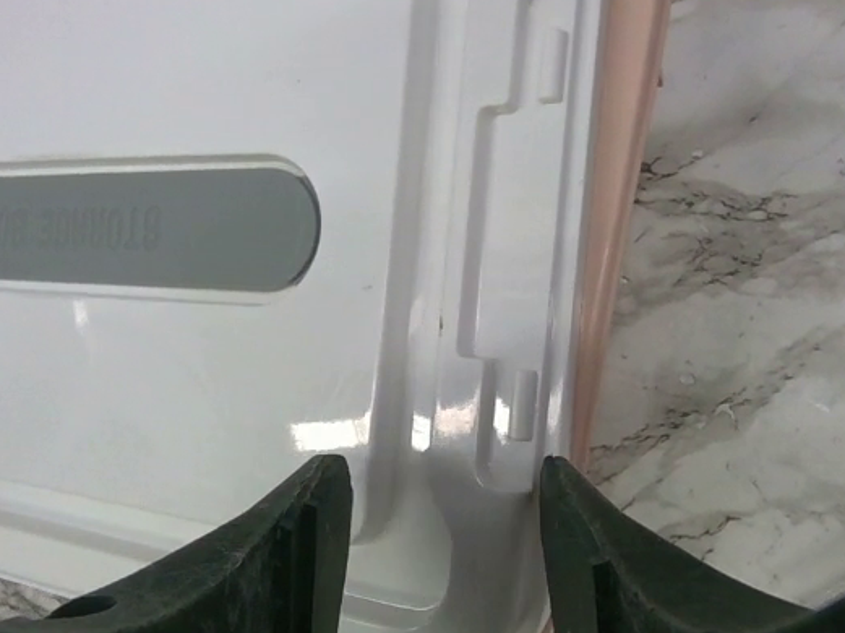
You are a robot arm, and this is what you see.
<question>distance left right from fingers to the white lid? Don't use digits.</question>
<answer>Left twelve centimetres</answer>
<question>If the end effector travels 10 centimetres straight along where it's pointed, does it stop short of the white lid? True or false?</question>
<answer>False</answer>
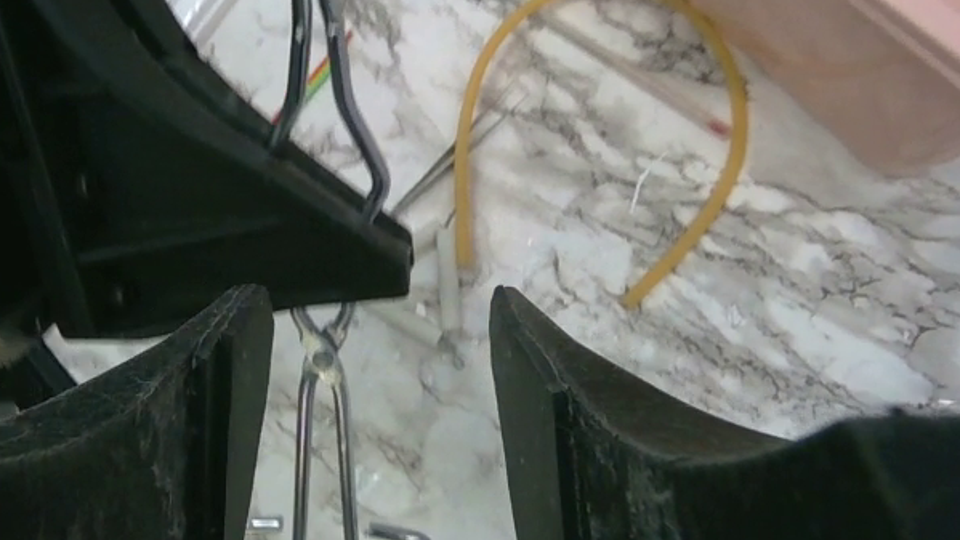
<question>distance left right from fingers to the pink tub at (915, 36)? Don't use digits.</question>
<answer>Right seventeen centimetres</answer>
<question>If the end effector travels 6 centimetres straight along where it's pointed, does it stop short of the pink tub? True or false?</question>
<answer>True</answer>
